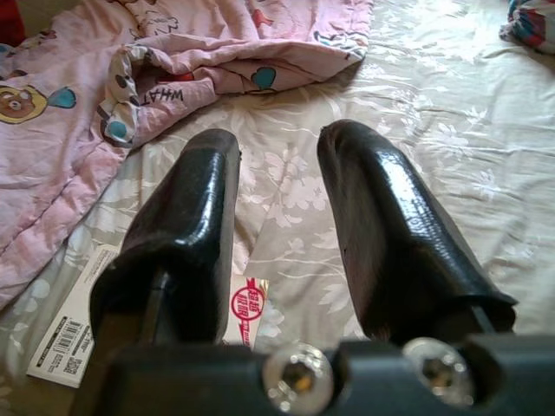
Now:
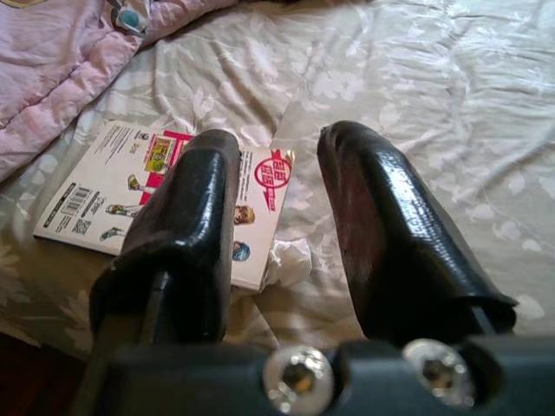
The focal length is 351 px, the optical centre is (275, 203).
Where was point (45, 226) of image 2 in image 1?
[38, 365]
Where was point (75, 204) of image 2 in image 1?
[66, 340]
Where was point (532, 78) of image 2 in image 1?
[484, 182]
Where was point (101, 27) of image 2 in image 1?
[91, 139]
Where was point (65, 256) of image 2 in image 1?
[56, 393]
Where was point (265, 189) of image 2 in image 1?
[241, 321]
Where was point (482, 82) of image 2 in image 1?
[441, 187]
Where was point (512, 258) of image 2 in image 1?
hidden
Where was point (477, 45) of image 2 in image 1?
[438, 144]
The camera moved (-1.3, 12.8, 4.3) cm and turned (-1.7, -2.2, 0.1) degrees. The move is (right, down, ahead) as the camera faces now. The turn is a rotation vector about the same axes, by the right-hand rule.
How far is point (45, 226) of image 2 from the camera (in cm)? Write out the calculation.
Match in image 1: (38, 365)
Lens distortion: small
Without the rotation = (38, 365) rotated by (1.7, 2.2, -0.1) degrees = (60, 349)
Shift in y = 349 - 226 = 123 px
Pixels from centre = 349 - 203 = 146 px
Depth = (focal length · move down - pixels from centre · move ahead) / shift = (351 · 12.8 - 146 · 4.3) / 123 = (4492.8 - 627.8) / 123 = 3865 / 123 = 31.4 cm
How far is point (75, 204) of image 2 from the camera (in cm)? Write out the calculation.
Match in image 1: (66, 340)
Lens distortion: small
Without the rotation = (66, 340) rotated by (1.7, 2.2, -0.1) degrees = (86, 326)
Shift in y = 326 - 204 = 122 px
Pixels from centre = 326 - 203 = 123 px
Depth = (focal length · move down - pixels from centre · move ahead) / shift = (351 · 12.8 - 123 · 4.3) / 122 = (4492.8 - 528.9) / 122 = 3963.9 / 122 = 32.5 cm
